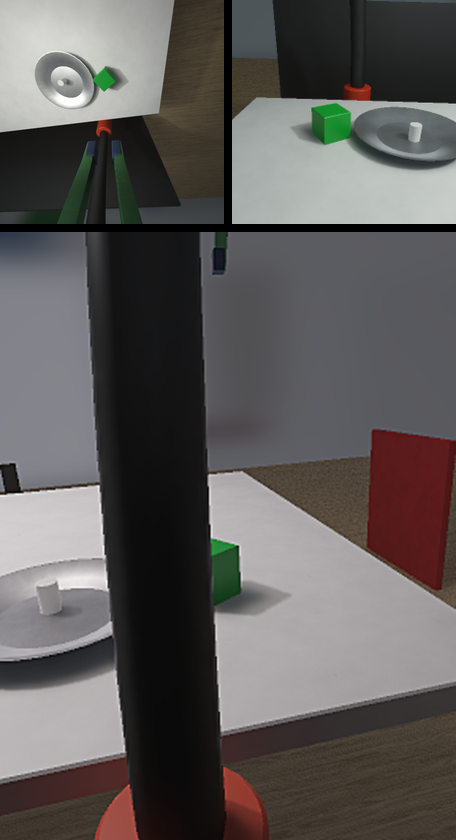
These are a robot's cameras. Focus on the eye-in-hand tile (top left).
* **camera proximity point (80, 97) vs the plate located at (67, 70):** plate located at (67, 70)
* **the cylinder located at (62, 81) distance to camera (centimeters):** 37.0
* **point (50, 207) camera range (centimeters):** 47.2
* **estimated depth of the block located at (104, 79) (centimeters):** 34.3
* **point (14, 66) camera distance (centimeters):** 37.8
